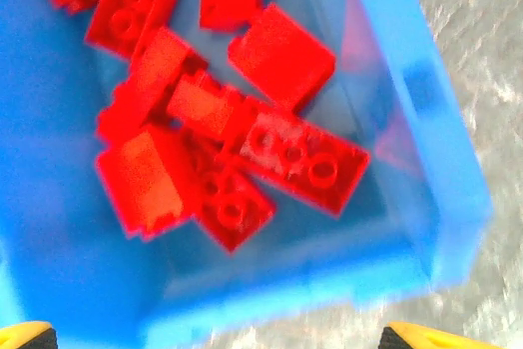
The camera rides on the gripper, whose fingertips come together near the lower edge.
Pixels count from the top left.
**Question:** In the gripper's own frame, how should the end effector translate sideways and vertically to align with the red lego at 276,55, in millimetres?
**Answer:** Right: 27 millimetres and up: 51 millimetres.

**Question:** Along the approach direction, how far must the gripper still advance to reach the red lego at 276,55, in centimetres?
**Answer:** About 11.7 centimetres.

